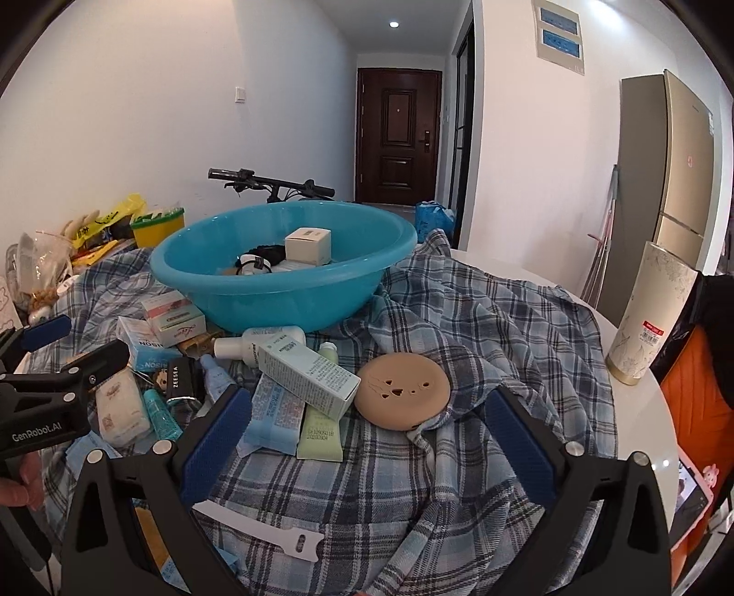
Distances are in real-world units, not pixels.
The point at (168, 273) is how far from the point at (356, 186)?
423.1 centimeters
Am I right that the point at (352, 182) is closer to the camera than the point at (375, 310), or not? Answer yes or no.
No
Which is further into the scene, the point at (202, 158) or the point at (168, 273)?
The point at (202, 158)
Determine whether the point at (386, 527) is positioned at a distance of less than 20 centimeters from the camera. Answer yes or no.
Yes
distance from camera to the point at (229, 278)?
20.6 centimeters
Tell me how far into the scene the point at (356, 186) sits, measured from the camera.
404.8 centimeters
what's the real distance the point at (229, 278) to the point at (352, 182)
405.5 centimeters
